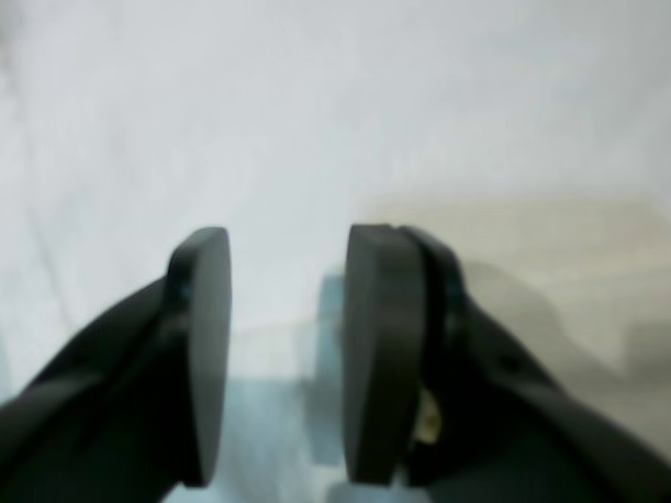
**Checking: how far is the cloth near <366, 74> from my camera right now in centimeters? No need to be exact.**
around 15 cm

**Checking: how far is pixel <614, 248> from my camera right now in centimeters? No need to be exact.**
around 14 cm

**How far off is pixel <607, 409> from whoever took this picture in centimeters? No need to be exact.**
around 14 cm

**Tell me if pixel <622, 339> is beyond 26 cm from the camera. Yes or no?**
no

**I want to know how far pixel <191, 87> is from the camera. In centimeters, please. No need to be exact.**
around 16 cm

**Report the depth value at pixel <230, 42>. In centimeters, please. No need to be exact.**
around 16 cm

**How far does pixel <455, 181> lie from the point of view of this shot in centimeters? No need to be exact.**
around 15 cm

